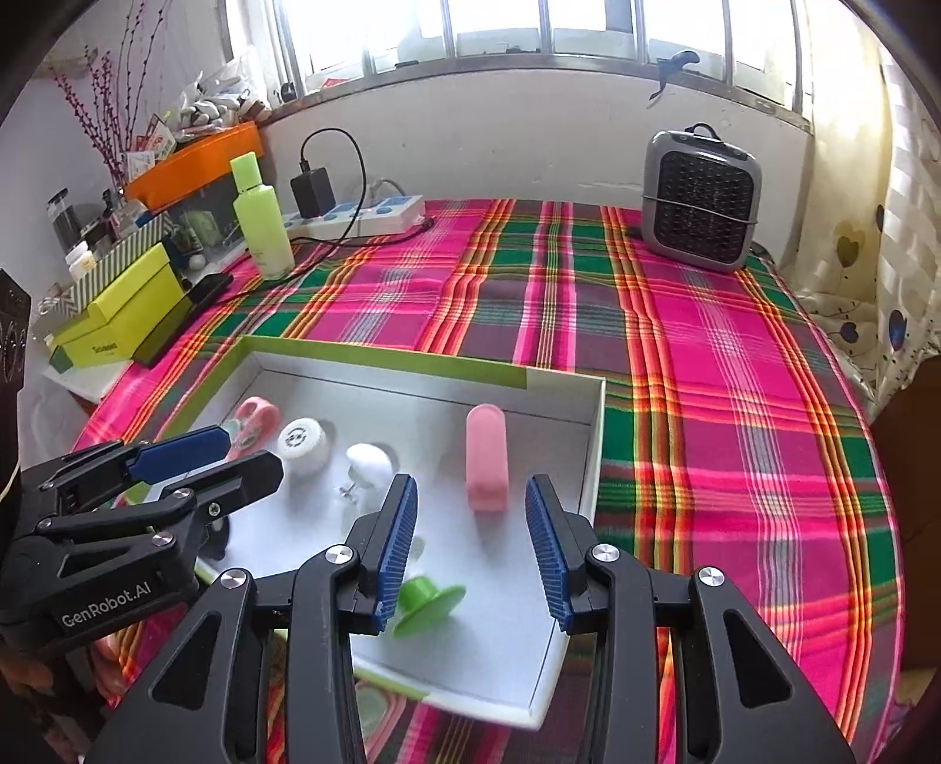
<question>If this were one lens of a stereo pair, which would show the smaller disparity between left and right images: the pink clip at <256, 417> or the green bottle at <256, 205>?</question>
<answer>the green bottle</answer>
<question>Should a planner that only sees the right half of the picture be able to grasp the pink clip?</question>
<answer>no</answer>
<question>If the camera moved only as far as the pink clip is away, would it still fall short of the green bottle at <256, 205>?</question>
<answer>yes</answer>
